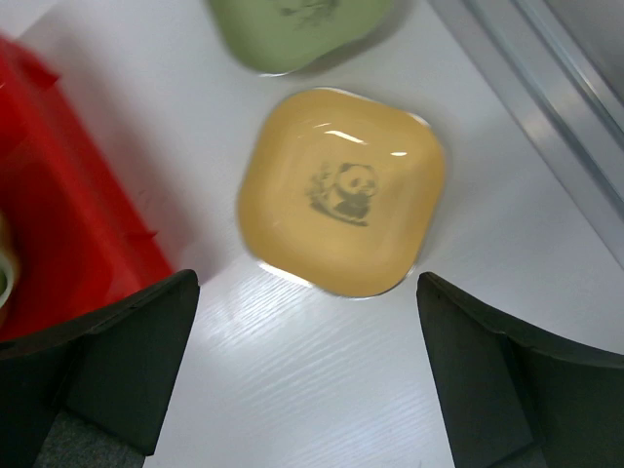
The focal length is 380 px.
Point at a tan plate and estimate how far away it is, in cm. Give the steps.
Position in the image: (341, 189)
Edge pixels: (308, 279), (372, 101)
Apparent span = √((372 − 308)² + (279 − 101)²) = 189 px
Actual span ≈ 14.8 cm
Distance = focal length × actual span ÷ apparent span = 380 × 14.8 ÷ 189 = 29.8 cm
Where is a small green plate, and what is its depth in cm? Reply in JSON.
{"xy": [276, 36], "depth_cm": 32.6}
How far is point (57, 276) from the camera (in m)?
0.36
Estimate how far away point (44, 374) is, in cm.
6.8
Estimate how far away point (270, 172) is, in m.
0.31
